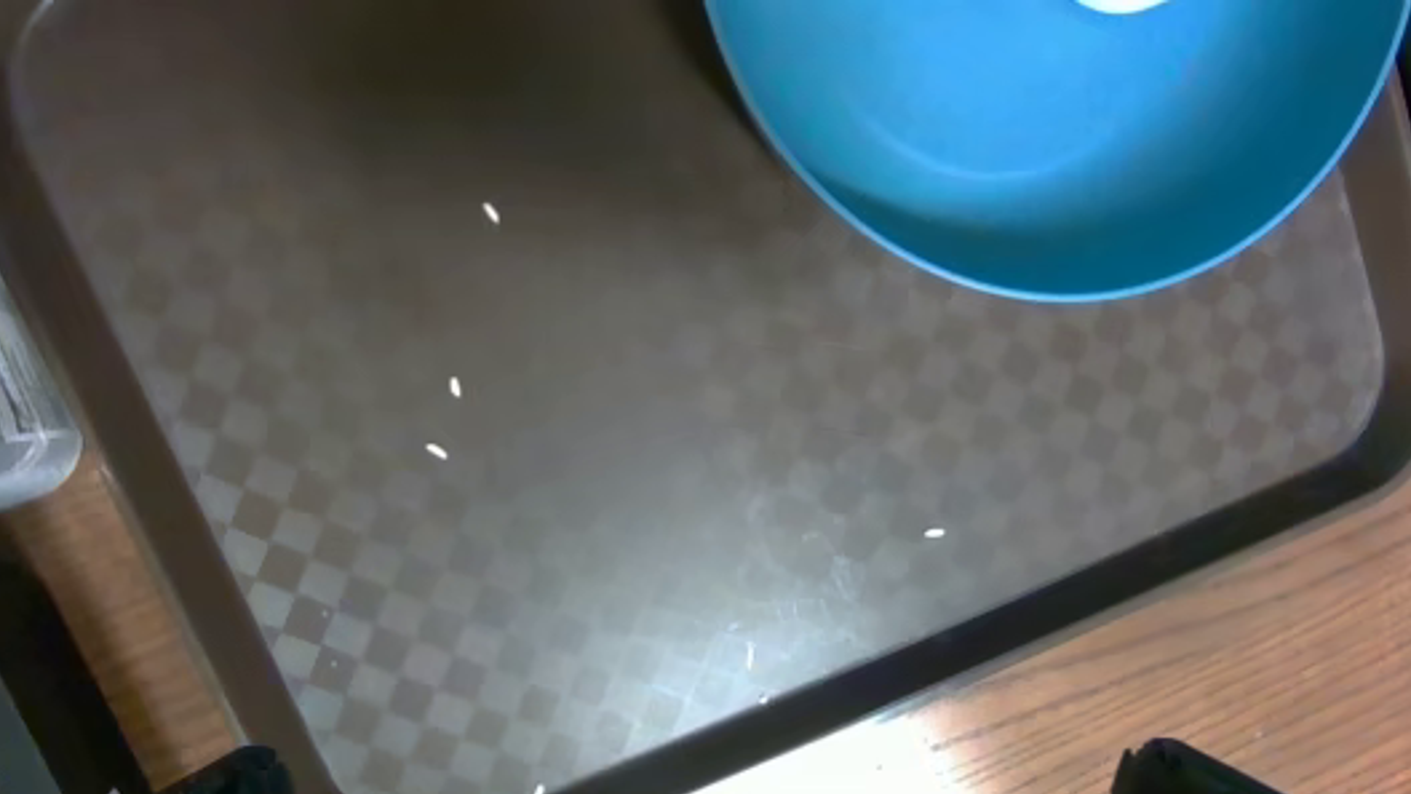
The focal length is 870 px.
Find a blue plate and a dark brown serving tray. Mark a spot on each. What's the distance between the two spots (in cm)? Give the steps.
Blue plate: at (1059, 145), depth ~ 27.6 cm
Dark brown serving tray: at (607, 482), depth ~ 27.2 cm
Difference across the image ~ 18.0 cm
Depth difference = 27.6 - 27.2 = 0.4 cm
Total distance = sqrt(difference across the image**2 + depth difference**2) = sqrt(18.0**2 + 0.4**2) = 18.0 cm
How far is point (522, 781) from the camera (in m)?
0.280
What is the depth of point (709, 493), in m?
0.276
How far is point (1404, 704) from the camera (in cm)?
31.9
